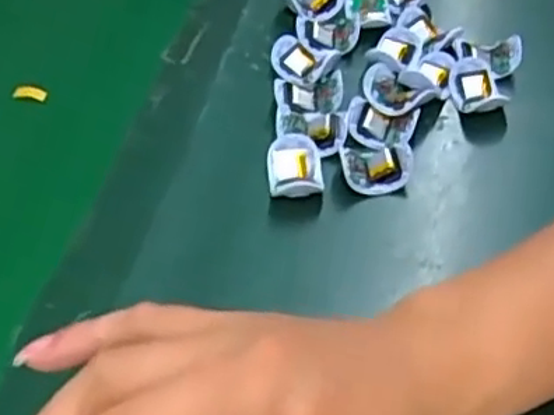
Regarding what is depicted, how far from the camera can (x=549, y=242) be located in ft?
1.16

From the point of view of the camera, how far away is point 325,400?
0.27 metres

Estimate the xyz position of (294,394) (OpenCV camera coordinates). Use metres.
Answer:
(0.006, 0.061, 0.263)

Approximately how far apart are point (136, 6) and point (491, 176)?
0.47m

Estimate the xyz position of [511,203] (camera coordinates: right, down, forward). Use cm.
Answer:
(13.9, -0.2, 46.0)

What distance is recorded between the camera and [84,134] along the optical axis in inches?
34.19

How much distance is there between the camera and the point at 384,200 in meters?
0.46

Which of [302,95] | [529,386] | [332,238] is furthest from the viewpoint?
[302,95]

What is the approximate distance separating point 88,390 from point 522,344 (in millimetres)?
171

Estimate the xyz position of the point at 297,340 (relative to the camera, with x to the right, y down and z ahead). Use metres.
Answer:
(0.008, 0.048, 0.291)

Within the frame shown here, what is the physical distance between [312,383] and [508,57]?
0.32 metres

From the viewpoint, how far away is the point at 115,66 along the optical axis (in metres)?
0.84

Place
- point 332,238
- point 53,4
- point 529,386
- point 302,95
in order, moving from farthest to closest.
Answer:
point 53,4, point 302,95, point 332,238, point 529,386

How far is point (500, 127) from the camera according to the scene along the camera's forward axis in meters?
0.49

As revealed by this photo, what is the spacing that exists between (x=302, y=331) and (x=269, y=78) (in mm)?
260

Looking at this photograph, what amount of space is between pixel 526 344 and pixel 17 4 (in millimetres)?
676

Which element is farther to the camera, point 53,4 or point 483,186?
point 53,4

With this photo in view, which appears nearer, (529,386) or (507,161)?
(529,386)

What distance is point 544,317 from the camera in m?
0.33

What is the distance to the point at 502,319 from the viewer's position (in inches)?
12.92

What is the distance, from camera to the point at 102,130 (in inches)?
34.19

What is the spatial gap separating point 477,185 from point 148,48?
1.532 feet

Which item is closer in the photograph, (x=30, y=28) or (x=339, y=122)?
(x=339, y=122)
